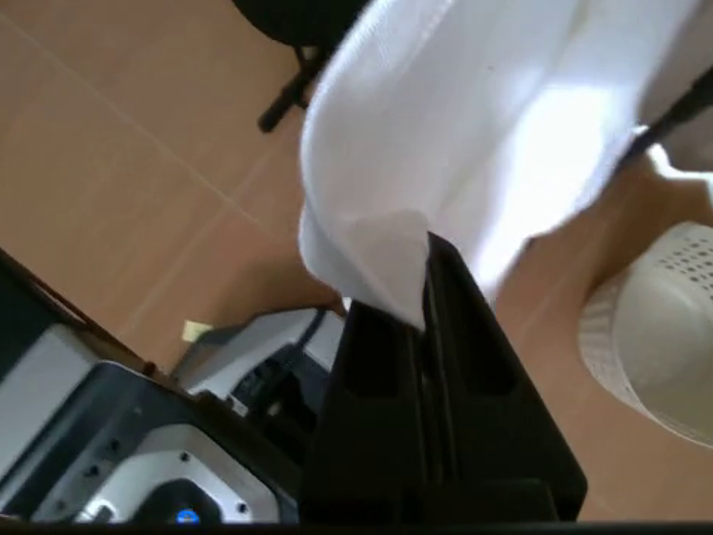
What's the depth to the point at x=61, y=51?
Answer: The camera is 1.48 metres from the point at x=61, y=51.
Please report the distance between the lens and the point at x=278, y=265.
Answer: Roughly 1.33 metres.
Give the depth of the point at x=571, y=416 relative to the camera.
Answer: Roughly 1.20 metres.
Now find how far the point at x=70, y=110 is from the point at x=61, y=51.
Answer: Roughly 0.20 metres.
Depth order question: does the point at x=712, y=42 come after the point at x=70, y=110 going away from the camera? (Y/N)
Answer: N
